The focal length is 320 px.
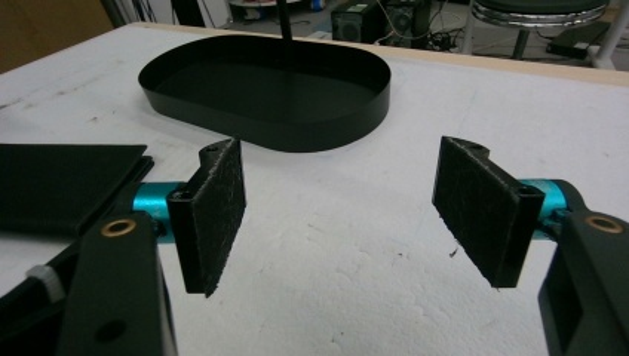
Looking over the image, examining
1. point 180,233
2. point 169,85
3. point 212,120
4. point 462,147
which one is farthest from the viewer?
point 169,85

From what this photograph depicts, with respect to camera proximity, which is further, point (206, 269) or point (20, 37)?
point (20, 37)

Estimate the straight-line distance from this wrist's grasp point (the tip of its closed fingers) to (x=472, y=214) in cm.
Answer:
4.2

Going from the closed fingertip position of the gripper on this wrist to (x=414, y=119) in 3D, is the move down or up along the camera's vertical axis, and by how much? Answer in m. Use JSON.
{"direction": "up", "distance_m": 0.059}

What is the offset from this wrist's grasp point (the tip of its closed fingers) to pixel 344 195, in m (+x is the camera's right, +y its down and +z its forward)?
(0.013, 0.006, 0.119)

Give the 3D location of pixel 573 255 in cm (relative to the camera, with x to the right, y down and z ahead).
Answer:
(5.3, 1.6, 6.5)

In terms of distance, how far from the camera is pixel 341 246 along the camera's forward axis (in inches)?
7.86

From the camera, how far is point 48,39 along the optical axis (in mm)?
1530

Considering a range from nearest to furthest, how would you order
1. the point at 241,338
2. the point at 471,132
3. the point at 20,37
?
the point at 241,338, the point at 471,132, the point at 20,37

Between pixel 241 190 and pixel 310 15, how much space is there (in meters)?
2.851

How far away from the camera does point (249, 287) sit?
0.612 ft

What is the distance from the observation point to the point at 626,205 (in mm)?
197

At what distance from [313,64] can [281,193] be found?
206 millimetres

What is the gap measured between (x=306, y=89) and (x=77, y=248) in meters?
0.308

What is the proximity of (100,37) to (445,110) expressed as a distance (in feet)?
2.120

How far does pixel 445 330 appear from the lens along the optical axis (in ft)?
0.514

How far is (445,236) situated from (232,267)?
13.2 cm

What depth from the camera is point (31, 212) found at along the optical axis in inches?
9.15

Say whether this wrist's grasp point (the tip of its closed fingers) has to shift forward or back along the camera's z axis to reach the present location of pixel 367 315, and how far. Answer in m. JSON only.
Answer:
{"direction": "forward", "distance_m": 0.054}

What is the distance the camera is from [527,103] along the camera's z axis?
0.948ft

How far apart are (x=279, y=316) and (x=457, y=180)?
121mm

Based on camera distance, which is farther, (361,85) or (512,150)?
(361,85)

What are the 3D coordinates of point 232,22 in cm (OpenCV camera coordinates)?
(-67.1, -126.5, 262.7)

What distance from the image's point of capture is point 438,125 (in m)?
0.280

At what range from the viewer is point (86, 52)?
21.64 inches

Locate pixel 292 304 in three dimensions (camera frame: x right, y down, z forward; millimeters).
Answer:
(-12, 69, 175)

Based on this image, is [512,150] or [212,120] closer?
[512,150]
